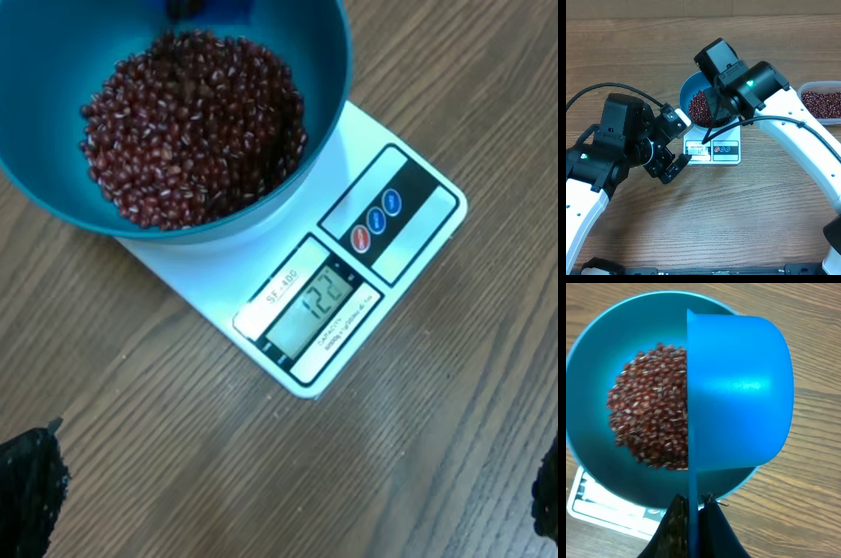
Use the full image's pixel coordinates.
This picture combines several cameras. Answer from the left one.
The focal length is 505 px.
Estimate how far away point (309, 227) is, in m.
0.29
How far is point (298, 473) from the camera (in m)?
0.28
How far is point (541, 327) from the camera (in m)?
0.29
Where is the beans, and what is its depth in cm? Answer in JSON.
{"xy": [192, 132], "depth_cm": 26.0}
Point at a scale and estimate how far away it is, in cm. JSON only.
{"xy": [276, 255], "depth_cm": 28.3}
